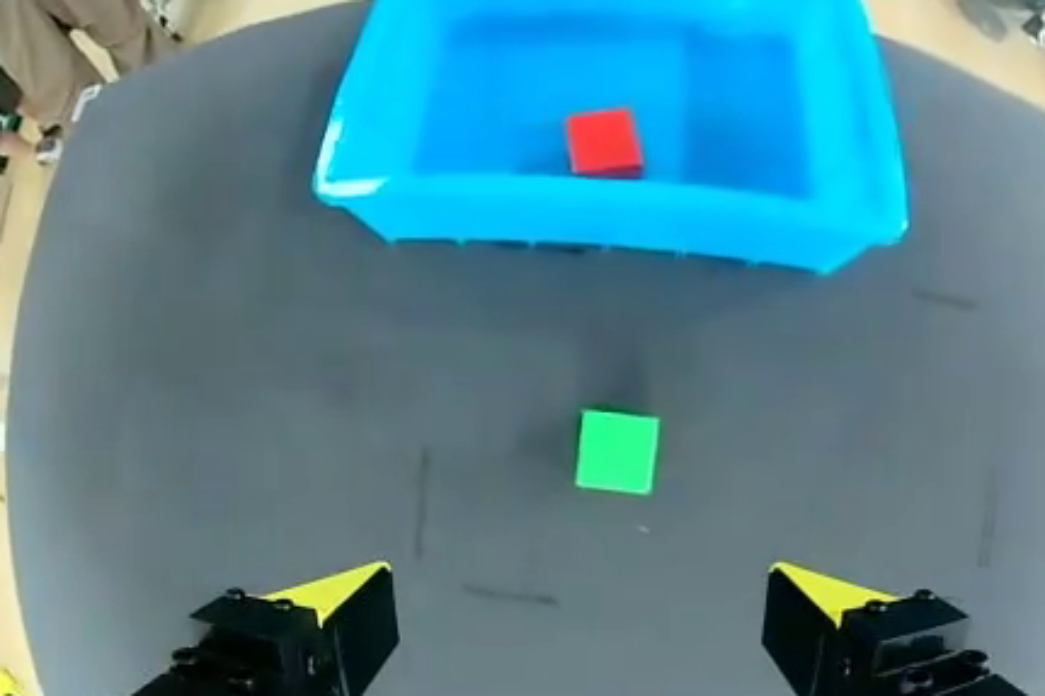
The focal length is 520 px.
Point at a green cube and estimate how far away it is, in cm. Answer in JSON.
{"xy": [619, 449], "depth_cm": 19.8}
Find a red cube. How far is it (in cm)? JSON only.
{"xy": [604, 144], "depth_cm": 20.1}
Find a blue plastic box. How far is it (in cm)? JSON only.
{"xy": [580, 221], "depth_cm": 19.7}
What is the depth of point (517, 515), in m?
0.225
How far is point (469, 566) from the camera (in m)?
0.224
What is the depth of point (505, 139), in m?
0.233
